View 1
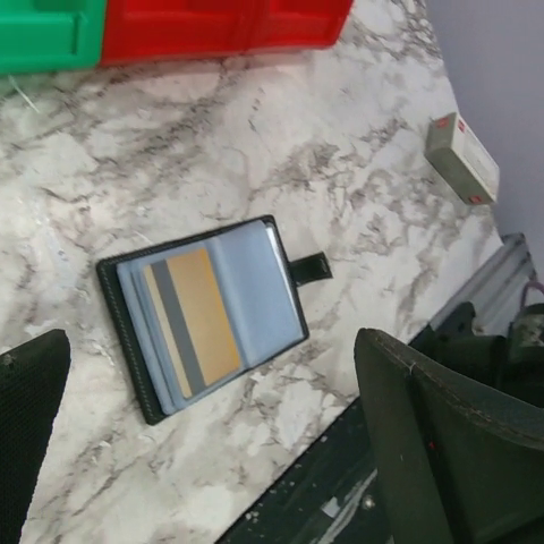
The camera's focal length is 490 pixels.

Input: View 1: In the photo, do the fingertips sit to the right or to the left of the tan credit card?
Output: Right
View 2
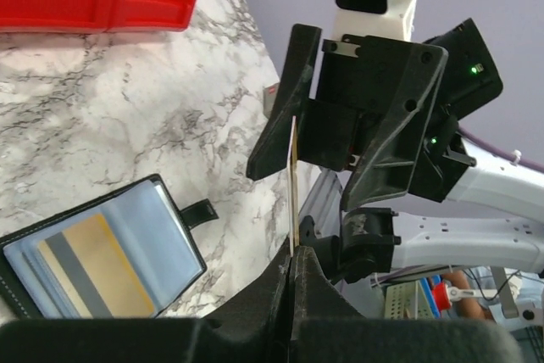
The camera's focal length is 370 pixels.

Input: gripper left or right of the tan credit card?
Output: Right
